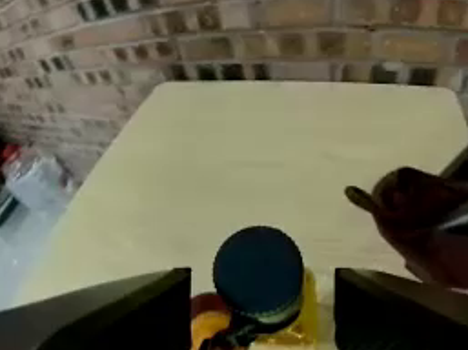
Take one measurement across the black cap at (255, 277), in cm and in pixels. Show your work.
Physical size ≈ 3.2 cm
Opposite edges: (213, 277), (303, 277)
Apparent size = 303 - 213 = 90 px
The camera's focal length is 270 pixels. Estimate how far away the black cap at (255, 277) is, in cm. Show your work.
Distance = focal length * physical size / apparent size = 270 * 3.2 / 90 = 9.6 cm
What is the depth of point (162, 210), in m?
0.367
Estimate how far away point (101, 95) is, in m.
0.736
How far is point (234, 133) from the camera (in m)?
0.447
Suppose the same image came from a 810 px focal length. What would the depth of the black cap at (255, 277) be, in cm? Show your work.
Distance = focal length * physical size / apparent size = 810 * 3.2 / 90 = 28.8 cm
